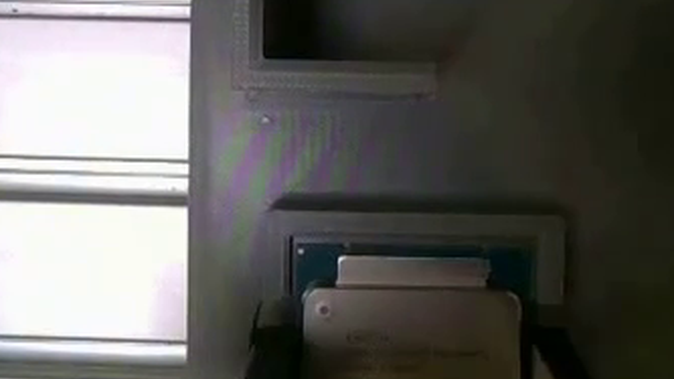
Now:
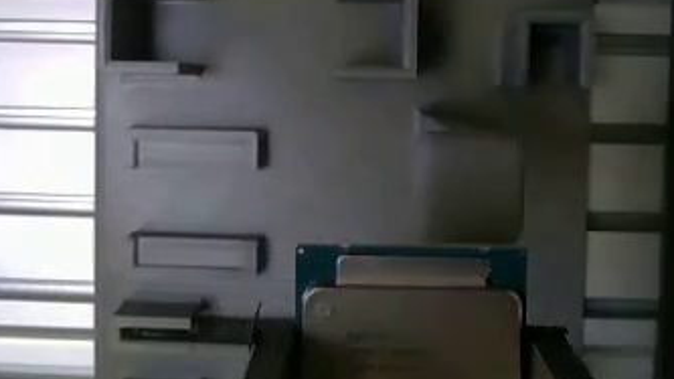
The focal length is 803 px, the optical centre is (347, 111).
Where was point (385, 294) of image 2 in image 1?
moved
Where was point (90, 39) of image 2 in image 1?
[174, 14]
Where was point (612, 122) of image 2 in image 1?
out of view
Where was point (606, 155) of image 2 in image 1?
out of view
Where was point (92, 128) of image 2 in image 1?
[178, 201]
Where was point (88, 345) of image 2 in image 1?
out of view
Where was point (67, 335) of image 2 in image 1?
out of view
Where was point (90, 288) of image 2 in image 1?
out of view
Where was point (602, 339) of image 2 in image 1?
out of view
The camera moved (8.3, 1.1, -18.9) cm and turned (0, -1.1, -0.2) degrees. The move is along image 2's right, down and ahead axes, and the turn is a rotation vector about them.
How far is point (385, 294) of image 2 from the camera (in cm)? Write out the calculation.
Match in image 1: it moved, so can't triangulate
Estimated depth ≈ 15.5 cm
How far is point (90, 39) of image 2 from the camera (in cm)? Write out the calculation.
Match in image 1: (174, 14)
Lens distortion: small
Without the rotation = (174, 14) rotated by (0, 1.1, 0.2) degrees = (190, 14)
Disparity in x = 190 - 90 = 100 px
Pixels from centre = 190 - 347 = -157 px
Depth = (focal length * move right - pixels from centre * move ahead) / disparity = (803 * 8.3 - (-157) * (-18.9)) / 100 = (6664.9 - 2967.3) / 100 = 3697.6 / 100 = 37.0 cm
